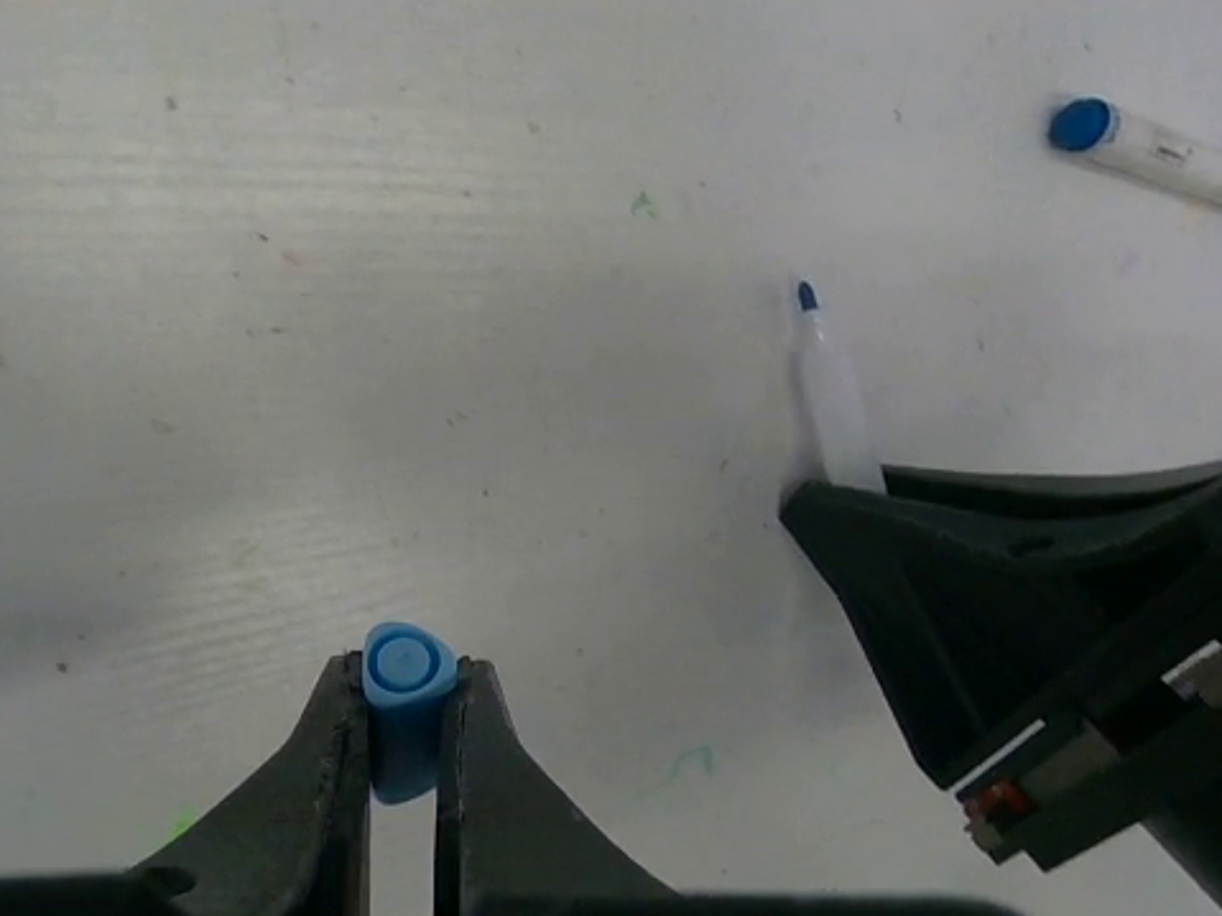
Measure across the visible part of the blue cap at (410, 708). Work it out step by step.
Actual size ~ 2.3 cm
Endpoints: (410, 626), (410, 797)
Size in the image = 797 - 626 = 171 px
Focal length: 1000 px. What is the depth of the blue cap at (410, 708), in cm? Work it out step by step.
Depth = focal length * actual size / size in the image = 1000 * 2.3 / 171 = 13.5 cm
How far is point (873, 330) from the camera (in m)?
0.270
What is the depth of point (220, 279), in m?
0.187
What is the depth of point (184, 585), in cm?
19.5
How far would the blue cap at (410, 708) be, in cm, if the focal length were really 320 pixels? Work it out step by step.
Depth = focal length * actual size / size in the image = 320 * 2.3 / 171 = 4.3 cm
